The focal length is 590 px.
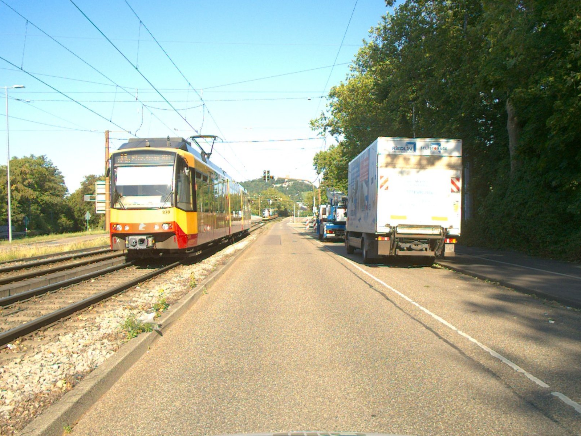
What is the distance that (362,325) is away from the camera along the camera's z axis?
8373 mm

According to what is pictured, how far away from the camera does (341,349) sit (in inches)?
266

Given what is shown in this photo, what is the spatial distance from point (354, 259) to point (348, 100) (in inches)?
1029

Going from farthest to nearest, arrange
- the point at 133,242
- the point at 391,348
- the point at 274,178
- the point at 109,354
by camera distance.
1. the point at 274,178
2. the point at 133,242
3. the point at 391,348
4. the point at 109,354

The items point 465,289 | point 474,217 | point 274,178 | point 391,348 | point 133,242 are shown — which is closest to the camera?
point 391,348

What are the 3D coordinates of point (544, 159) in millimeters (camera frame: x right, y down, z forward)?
(8919, -1955, 20589)

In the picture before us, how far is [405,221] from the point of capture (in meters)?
17.4

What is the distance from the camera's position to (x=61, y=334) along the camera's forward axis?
24.7 ft

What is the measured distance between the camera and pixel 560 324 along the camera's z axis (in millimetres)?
8691

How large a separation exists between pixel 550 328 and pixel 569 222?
1242cm

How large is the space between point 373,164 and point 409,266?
3327 millimetres

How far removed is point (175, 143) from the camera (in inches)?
715

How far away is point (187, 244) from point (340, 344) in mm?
11120

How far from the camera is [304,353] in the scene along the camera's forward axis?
21.9ft

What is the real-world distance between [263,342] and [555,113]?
54.7ft

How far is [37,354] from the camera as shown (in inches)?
249

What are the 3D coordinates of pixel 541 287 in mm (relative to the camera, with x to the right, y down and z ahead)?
(5288, 1395, 12393)

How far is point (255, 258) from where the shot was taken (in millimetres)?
21523

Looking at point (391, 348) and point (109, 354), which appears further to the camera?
point (391, 348)

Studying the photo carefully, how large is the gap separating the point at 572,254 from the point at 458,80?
1040 centimetres

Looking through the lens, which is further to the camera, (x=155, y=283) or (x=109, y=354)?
(x=155, y=283)

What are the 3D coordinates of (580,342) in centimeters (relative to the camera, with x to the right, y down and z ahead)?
(364, 149, 739)
